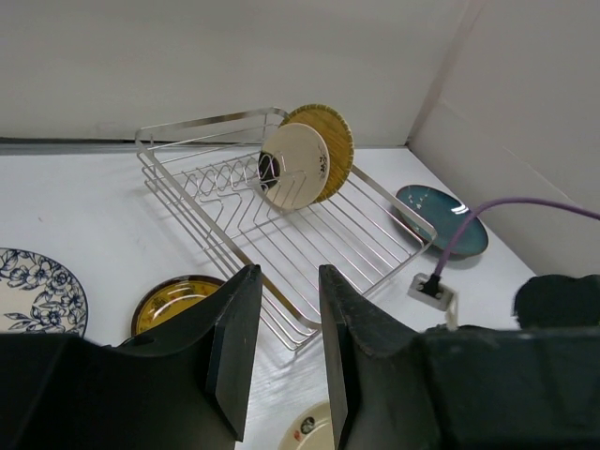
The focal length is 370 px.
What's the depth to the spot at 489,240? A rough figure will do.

Depth: 0.82 m.

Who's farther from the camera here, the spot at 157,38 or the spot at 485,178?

The spot at 485,178 is the farther one.

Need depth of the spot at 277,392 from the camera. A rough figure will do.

Maybe 0.44 m.

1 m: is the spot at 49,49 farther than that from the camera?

No.

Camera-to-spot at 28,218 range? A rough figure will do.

Around 0.50 m.

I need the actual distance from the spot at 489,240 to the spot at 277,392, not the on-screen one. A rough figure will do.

About 0.62 m apart.

